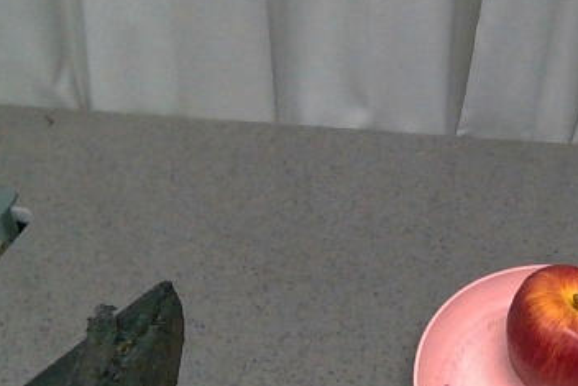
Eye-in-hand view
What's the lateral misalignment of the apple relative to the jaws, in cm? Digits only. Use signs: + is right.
9.7
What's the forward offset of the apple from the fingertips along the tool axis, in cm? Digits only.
21.4
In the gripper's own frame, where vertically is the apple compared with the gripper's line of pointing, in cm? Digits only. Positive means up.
-19.6
